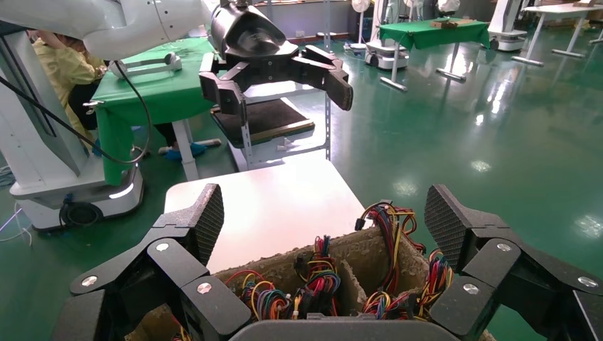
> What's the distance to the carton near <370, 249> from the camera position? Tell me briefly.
18.2 inches.
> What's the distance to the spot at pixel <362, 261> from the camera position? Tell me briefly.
18.3 inches.
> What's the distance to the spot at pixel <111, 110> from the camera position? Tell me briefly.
47.7 inches.
